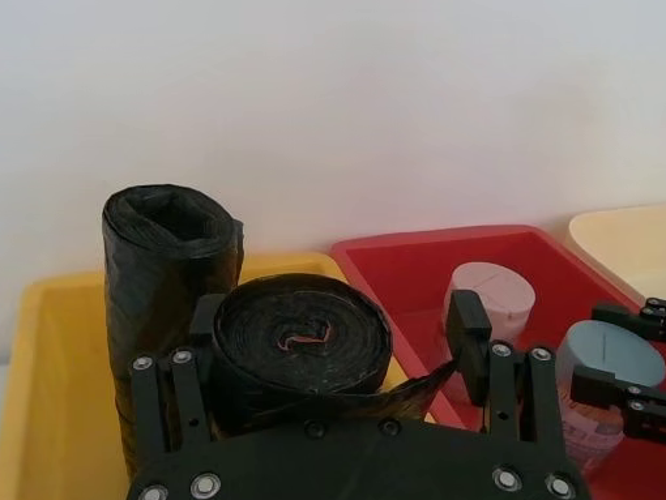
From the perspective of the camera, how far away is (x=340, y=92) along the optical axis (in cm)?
30.3

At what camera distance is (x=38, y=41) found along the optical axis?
0.234 metres

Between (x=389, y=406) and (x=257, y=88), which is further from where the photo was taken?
(x=257, y=88)

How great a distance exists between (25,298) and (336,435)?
234 mm

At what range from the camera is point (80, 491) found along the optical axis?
0.258m

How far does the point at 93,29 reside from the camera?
24.0cm

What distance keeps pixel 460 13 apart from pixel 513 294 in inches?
6.86

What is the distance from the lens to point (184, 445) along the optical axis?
125mm

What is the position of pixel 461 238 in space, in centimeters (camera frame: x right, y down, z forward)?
(9.9, -0.9, 39.8)

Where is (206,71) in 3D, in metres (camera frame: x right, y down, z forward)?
(-0.066, -0.093, 0.269)

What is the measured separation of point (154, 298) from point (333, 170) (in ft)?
0.604

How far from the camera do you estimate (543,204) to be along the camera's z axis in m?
0.429

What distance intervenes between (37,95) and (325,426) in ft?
0.730

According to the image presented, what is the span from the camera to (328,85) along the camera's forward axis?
0.978ft

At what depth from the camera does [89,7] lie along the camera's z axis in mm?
234

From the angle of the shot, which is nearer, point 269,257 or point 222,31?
point 222,31

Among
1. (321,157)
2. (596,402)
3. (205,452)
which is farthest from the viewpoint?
(321,157)

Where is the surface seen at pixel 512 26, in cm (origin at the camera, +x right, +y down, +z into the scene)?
(11.2, -14.0, 32.6)

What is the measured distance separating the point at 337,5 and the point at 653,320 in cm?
24.0

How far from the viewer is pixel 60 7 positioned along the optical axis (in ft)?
0.755

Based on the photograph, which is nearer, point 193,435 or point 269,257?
point 193,435

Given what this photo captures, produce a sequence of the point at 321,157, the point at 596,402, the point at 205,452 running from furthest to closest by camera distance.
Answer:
the point at 321,157 > the point at 596,402 > the point at 205,452

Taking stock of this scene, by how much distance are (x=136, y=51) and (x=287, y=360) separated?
0.186 m
